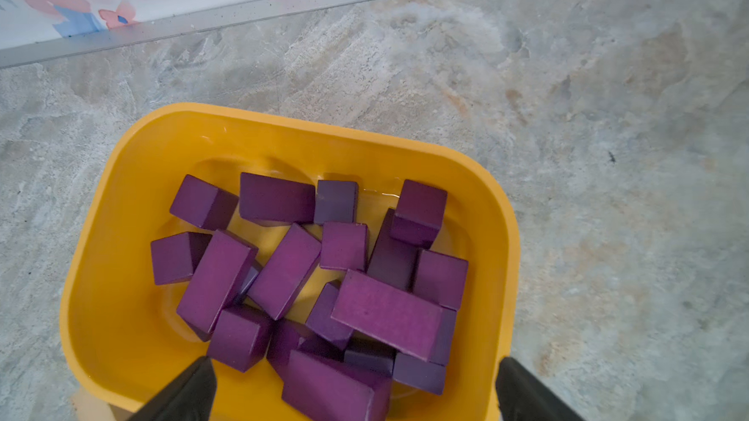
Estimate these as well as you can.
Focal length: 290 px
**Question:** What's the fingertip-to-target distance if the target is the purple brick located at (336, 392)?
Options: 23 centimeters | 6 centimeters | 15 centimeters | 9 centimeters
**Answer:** 6 centimeters

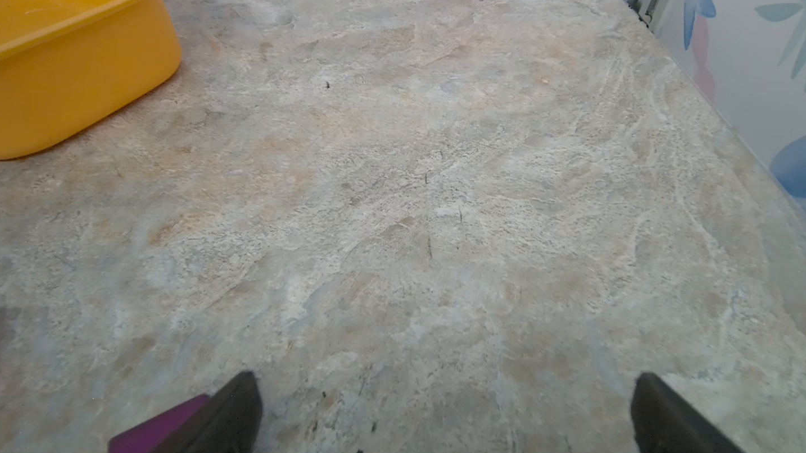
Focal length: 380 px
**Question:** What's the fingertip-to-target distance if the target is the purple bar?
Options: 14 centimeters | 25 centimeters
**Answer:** 14 centimeters

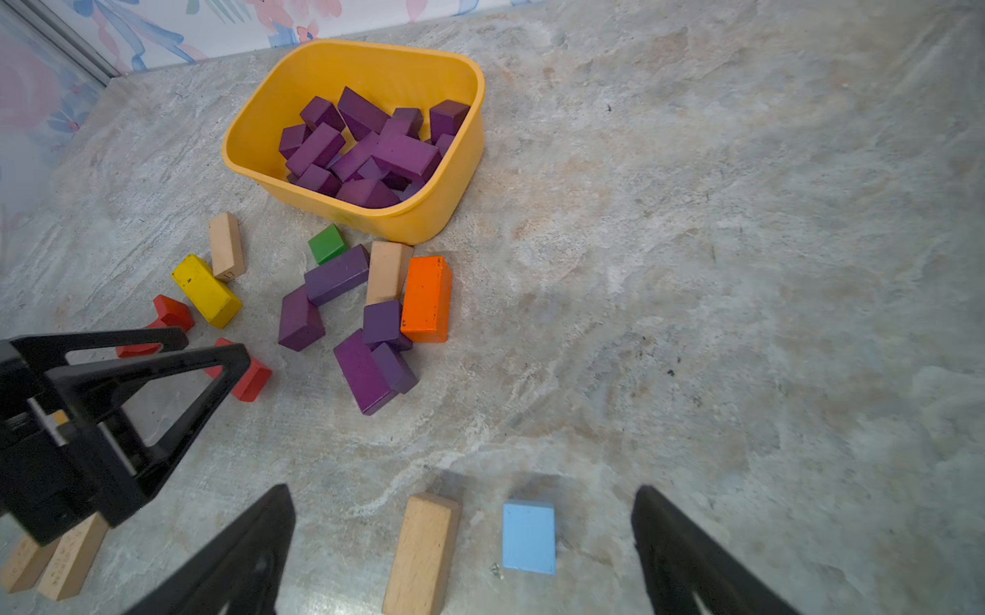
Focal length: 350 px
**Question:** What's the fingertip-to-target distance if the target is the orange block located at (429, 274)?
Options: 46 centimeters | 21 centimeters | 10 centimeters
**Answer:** 21 centimeters

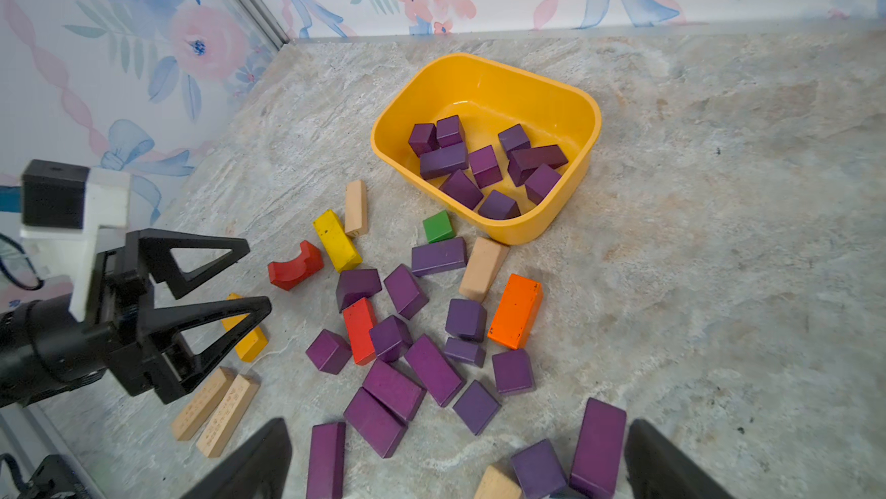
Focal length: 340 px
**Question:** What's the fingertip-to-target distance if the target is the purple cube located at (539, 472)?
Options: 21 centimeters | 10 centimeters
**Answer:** 21 centimeters

